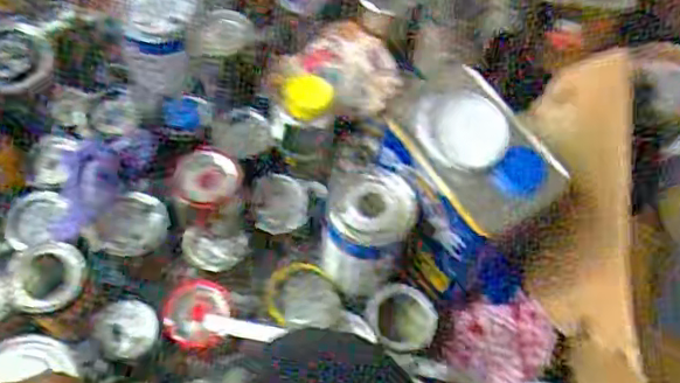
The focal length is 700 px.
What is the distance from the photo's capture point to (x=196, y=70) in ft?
2.761

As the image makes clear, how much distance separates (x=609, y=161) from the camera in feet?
2.422

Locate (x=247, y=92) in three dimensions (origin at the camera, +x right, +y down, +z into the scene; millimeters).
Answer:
(-112, -119, 846)

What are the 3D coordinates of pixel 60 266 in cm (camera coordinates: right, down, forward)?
(-27.8, 7.5, 69.8)

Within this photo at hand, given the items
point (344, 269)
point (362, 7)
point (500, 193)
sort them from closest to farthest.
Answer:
1. point (500, 193)
2. point (344, 269)
3. point (362, 7)

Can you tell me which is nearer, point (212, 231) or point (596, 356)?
point (596, 356)

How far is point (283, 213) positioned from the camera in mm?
804

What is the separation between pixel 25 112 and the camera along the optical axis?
799 millimetres

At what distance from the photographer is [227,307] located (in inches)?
29.71

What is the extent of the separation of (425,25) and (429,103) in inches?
9.08

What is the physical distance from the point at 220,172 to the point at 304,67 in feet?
0.703

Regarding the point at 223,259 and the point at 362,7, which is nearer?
the point at 223,259

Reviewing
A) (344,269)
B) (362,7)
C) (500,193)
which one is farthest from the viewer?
(362,7)

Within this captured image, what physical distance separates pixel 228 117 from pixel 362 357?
338 mm

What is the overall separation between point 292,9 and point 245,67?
96 mm

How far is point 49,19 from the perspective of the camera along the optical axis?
2.699 feet

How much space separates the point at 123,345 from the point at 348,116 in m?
0.368

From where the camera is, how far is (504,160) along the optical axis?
24.90 inches

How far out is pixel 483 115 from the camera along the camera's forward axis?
0.644m

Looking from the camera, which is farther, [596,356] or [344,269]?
[344,269]

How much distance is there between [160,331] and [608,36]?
1.887 feet

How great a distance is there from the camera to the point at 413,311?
0.771 metres

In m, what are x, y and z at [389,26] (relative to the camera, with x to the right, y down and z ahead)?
(0.062, -0.206, 0.875)
